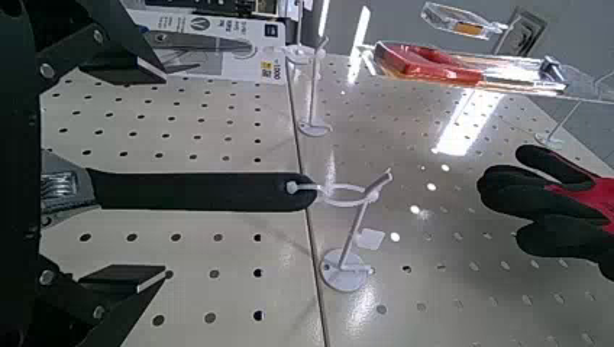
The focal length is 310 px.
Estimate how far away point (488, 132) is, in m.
0.408
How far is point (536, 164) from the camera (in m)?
0.251
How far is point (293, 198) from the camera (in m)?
0.148
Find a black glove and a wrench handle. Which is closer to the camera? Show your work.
Black glove: pixel (558, 204), depth ≈ 18.5 cm
Wrench handle: pixel (188, 191), depth ≈ 13.9 cm
Depths: 13.9 < 18.5
Closer: wrench handle
